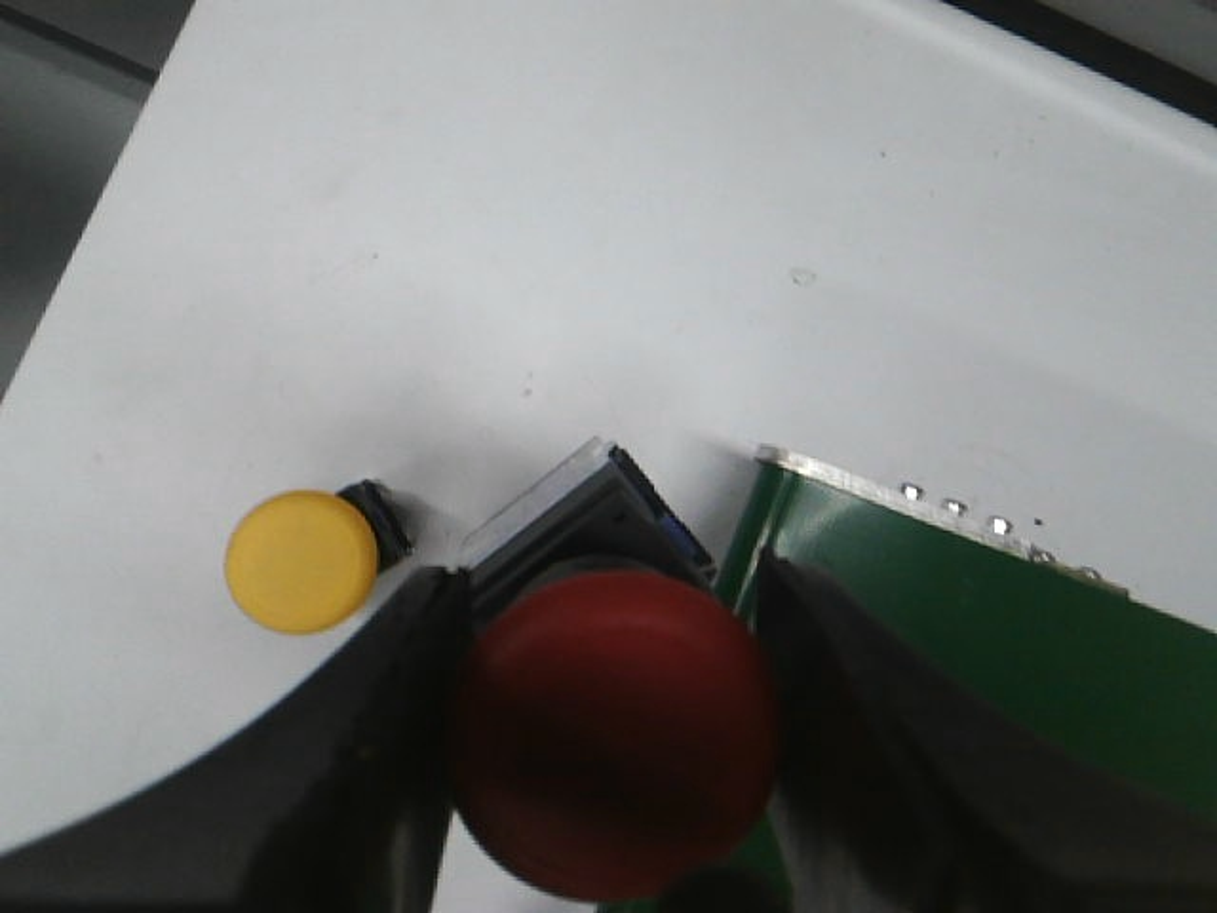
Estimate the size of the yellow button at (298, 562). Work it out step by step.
True span: about 3.7 cm
Opposite edges: (227, 562), (375, 562)
Apparent span = 375 - 227 = 148 px
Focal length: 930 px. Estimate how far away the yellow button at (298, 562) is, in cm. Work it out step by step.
Distance from the camera = focal length * true span / apparent span = 930 * 3.7 / 148 = 23.2 cm
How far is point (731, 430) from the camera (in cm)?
33.0
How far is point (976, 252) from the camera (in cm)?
34.3
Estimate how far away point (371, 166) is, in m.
0.324
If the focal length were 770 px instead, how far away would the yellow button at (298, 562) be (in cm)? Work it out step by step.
Distance from the camera = focal length * true span / apparent span = 770 * 3.7 / 148 = 19.2 cm
